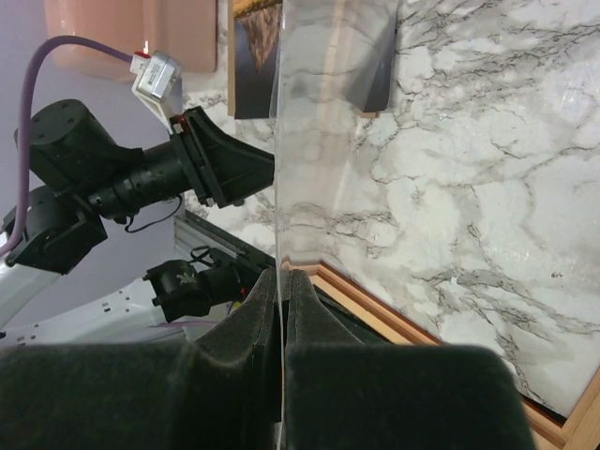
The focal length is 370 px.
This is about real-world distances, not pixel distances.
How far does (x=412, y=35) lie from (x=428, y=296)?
244 mm

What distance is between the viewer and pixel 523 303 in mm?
290

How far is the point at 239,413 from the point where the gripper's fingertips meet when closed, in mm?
94

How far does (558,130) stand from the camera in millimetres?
257

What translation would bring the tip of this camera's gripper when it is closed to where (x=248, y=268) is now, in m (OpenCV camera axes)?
(-0.083, 0.049, 0.464)

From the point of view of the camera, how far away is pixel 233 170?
1.317 ft

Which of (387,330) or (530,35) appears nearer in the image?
(530,35)

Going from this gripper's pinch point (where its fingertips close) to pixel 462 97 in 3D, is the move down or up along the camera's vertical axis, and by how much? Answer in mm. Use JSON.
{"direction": "up", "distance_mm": 128}

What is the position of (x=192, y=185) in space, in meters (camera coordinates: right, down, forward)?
(-0.114, -0.044, 0.382)

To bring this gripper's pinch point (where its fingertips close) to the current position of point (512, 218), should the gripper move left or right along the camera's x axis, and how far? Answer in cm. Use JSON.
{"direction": "right", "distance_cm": 17.2}

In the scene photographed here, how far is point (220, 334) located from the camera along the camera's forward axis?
81mm

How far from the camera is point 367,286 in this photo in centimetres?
41.8

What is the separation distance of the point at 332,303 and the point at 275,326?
1.219 feet

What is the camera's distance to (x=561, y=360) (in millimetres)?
275

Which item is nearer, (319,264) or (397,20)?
(397,20)

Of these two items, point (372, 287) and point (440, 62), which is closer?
point (440, 62)

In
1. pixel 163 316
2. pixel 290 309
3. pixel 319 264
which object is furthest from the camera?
pixel 163 316

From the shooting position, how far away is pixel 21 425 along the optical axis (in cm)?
3.0

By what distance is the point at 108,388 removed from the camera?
0.102 ft

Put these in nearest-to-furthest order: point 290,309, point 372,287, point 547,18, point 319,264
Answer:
point 290,309
point 547,18
point 372,287
point 319,264

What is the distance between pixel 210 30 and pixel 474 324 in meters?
0.563

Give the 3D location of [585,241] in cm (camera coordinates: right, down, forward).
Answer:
(19.7, 1.0, 25.3)

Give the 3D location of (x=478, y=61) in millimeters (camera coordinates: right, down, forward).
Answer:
(141, -133, 292)

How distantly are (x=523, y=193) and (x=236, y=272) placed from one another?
0.461m

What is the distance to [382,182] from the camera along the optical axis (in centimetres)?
38.2

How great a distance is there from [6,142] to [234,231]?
422 millimetres

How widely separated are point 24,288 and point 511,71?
0.491 metres
